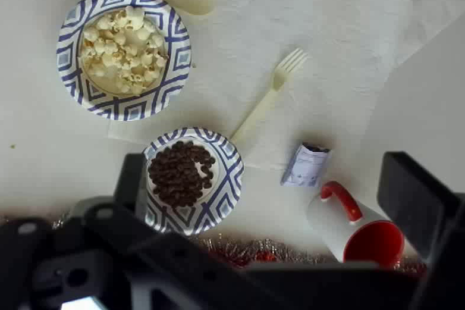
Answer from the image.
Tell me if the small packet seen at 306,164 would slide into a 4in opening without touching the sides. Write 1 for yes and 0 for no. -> 1
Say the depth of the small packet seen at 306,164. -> About 23.8in
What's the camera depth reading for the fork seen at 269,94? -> About 22.8in
